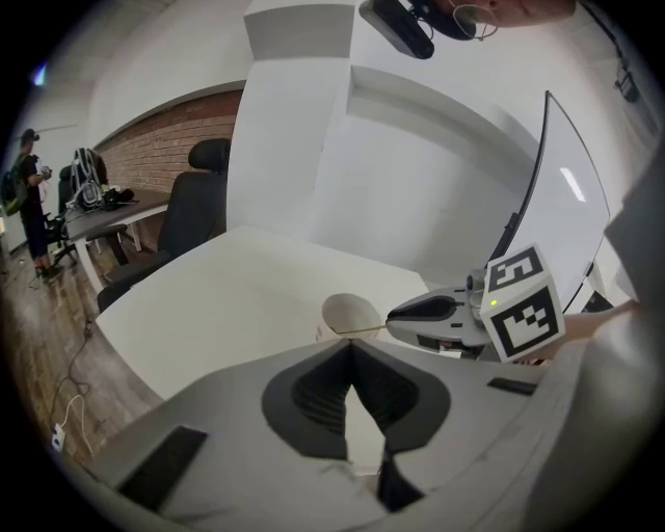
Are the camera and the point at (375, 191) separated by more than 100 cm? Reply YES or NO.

NO

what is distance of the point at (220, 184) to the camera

~62.9 cm

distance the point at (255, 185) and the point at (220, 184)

~29.7 cm

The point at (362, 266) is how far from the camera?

~54.8 cm

